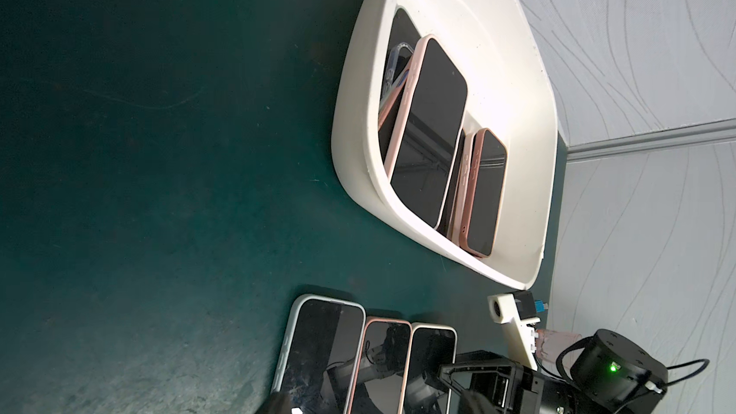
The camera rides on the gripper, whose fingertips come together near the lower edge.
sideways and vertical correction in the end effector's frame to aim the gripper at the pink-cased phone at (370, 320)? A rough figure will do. 1 cm left and 10 cm down
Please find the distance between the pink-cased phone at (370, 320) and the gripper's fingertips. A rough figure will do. roughly 19 cm
